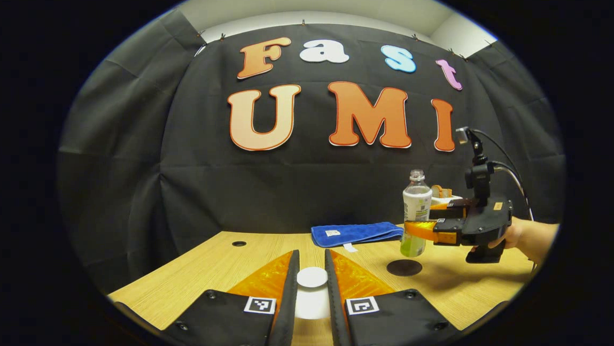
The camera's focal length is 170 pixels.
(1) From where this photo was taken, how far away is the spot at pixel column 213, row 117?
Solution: about 63.3 centimeters
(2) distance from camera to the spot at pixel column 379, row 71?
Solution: about 63.0 centimeters
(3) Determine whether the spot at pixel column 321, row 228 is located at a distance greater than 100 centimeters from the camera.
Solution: no
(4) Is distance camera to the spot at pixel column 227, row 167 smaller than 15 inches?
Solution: no
